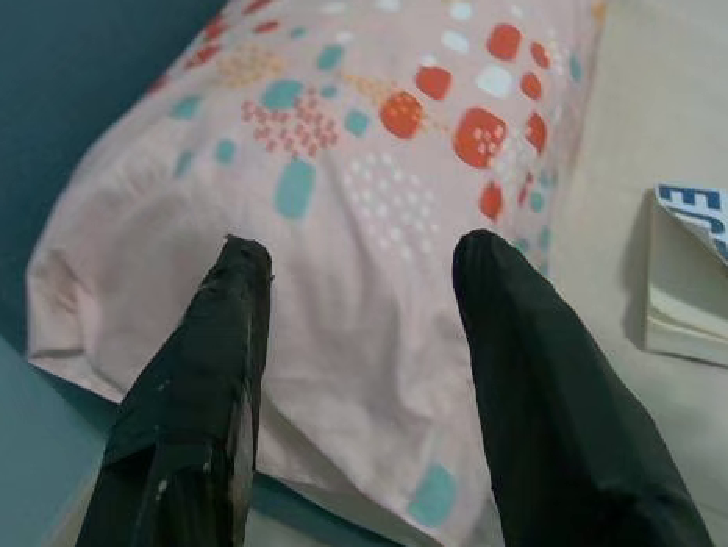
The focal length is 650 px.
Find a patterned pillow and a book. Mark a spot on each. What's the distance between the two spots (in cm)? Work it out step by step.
Patterned pillow: at (378, 102), depth ~ 40.9 cm
Book: at (719, 253), depth ~ 39.4 cm
Offset in the image plane ~ 22.8 cm
Depth offset = 40.9 - 39.4 = 1.5 cm
Straight-line distance = sqrt(offset in the image plane**2 + depth offset**2) = sqrt(22.8**2 + 1.5**2) = 22.8 cm
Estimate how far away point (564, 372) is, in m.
0.07
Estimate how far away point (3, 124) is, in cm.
50.8
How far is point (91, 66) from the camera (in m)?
0.57
